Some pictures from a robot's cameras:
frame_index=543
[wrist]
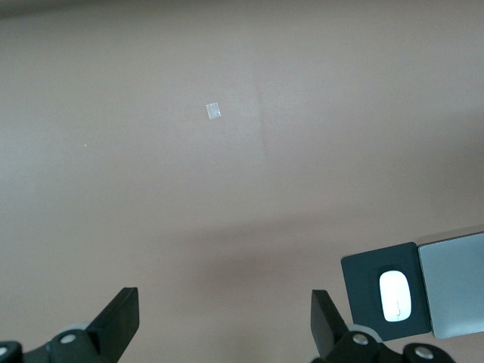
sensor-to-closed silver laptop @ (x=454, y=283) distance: 61.5 cm
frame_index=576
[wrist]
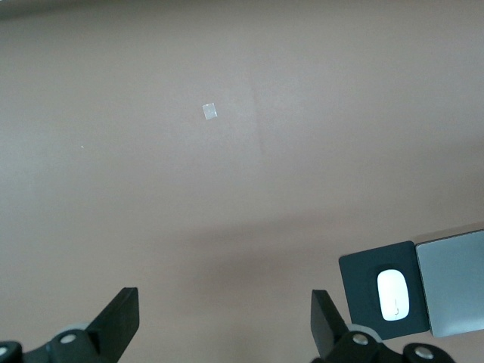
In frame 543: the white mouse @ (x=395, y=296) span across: 5.9 cm
